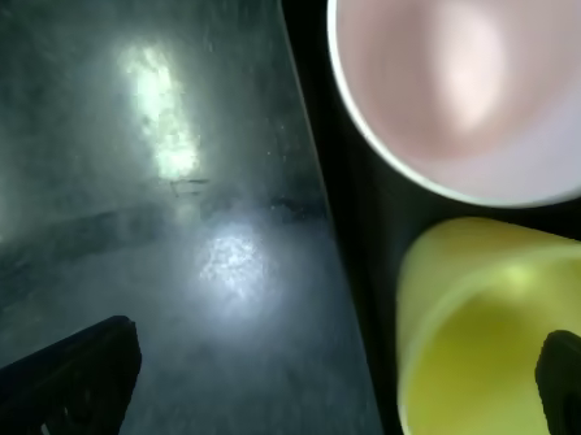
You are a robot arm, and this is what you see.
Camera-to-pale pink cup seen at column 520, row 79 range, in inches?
6 inches
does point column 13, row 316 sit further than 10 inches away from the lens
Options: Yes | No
No
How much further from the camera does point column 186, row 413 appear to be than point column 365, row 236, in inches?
1 inch
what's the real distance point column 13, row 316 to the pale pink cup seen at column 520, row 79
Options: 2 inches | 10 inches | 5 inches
10 inches
